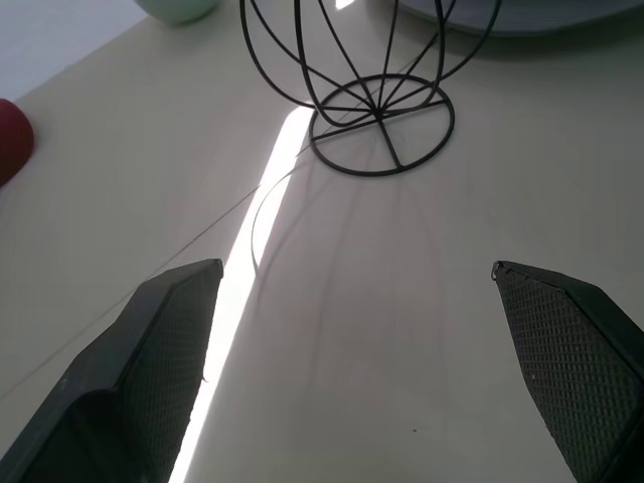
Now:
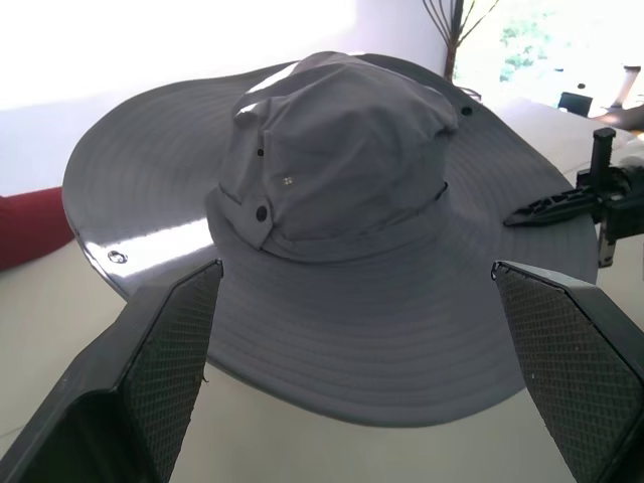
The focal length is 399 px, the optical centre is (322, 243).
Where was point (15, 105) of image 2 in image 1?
out of view
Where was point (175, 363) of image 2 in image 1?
on the gripper
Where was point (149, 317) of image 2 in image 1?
on the gripper
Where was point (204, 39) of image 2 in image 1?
out of view
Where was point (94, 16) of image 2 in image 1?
out of view
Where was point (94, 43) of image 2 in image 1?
out of view
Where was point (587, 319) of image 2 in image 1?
on the gripper
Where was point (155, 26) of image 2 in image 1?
out of view
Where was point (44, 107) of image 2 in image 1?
out of view
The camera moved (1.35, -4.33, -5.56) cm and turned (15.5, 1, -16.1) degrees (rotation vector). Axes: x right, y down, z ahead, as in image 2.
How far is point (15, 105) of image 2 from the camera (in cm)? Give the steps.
In image 1: out of view, so can't triangulate
Depth ~ 66.2 cm
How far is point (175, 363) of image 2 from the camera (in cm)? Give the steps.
In image 1: it moves with the camera, so can't triangulate
Depth ~ 7.3 cm
